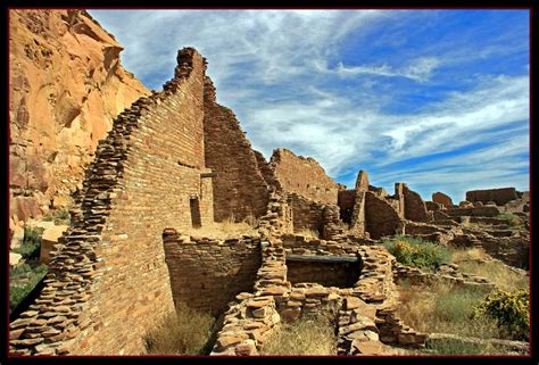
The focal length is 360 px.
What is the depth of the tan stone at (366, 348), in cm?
451.2
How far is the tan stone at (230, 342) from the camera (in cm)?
489.1
